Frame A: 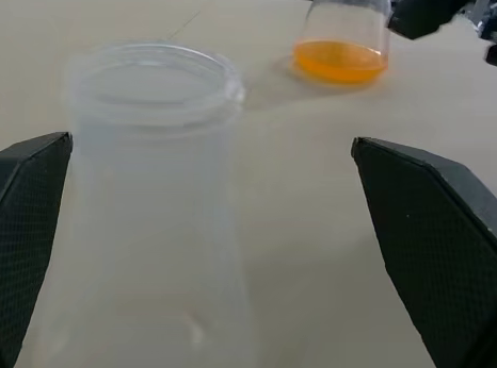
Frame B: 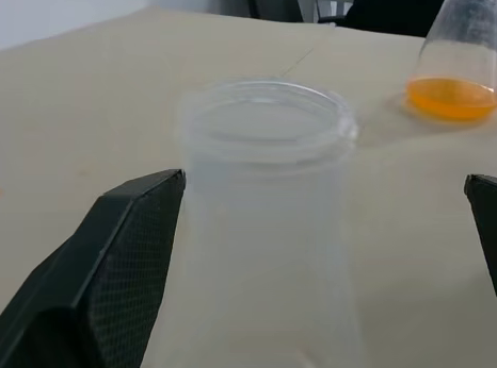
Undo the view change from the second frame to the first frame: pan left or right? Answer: left
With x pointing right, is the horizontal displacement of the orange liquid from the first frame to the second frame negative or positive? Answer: positive
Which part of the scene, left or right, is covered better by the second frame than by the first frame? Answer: left
